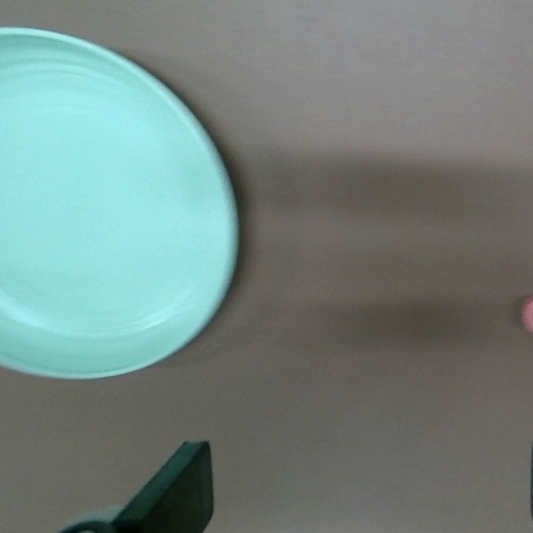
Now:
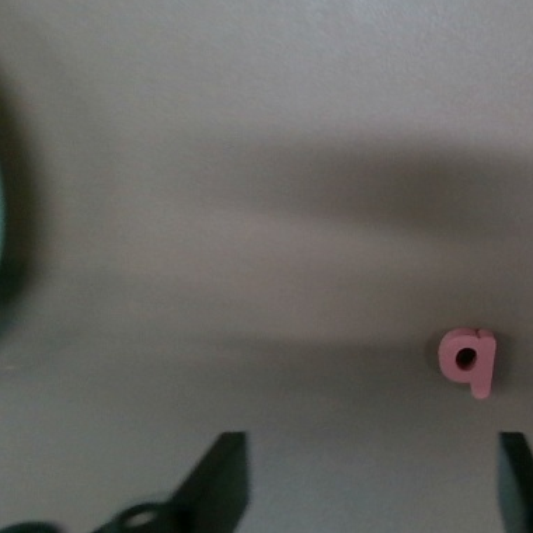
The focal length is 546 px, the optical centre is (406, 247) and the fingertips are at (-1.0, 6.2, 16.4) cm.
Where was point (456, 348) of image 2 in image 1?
out of view
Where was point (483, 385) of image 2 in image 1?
out of view
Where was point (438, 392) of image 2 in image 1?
[523, 341]
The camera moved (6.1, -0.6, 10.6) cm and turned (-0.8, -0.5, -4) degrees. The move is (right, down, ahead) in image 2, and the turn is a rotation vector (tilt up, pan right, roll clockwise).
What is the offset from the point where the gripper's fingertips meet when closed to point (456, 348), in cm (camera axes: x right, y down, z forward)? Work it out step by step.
Match in image 1: out of view, so can't triangulate
Estimated depth: about 24.4 cm
Right of the camera = (x - centre x) * depth / focal length = (456 - 406) * 24.4 / 546 = 2.2 cm
Down from the camera = (y - centre y) * depth / focal length = (348 - 247) * 24.4 / 546 = 4.5 cm
From the fingertips = (right, down, depth) - fingertips = (2.2, 4.5, 24.4) - (-1.0, 6.2, 16.4) = (3.2, -1.7, 8.0) cm
Between the fingers? no
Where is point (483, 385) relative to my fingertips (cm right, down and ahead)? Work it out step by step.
Match in image 1: out of view, so can't triangulate
Estimated depth: about 24.9 cm
Right of the camera = (x - centre x) * depth / focal length = (483 - 406) * 24.9 / 546 = 3.5 cm
Down from the camera = (y - centre y) * depth / focal length = (385 - 247) * 24.9 / 546 = 6.3 cm
From the fingertips = (right, down, depth) - fingertips = (3.5, 6.3, 24.9) - (-1.0, 6.2, 16.4) = (4.5, 0.1, 8.5) cm
Between the fingers? no
